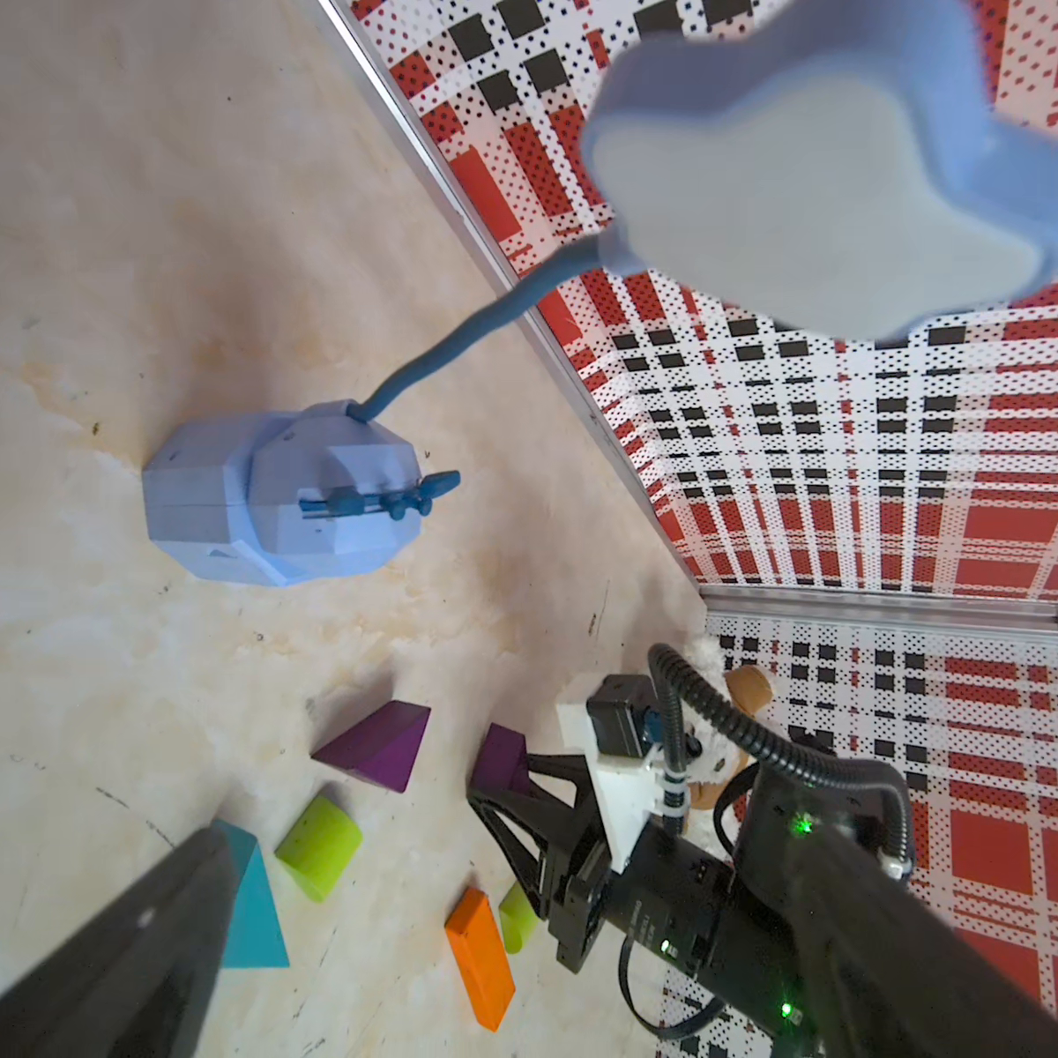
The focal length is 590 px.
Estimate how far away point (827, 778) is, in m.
0.268
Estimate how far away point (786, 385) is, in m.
0.530
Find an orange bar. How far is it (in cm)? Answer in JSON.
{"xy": [474, 935], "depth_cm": 37.4}
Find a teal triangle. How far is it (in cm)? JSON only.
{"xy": [257, 949], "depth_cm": 22.8}
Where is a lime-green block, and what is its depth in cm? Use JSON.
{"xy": [321, 843], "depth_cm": 27.5}
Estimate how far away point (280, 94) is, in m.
0.268
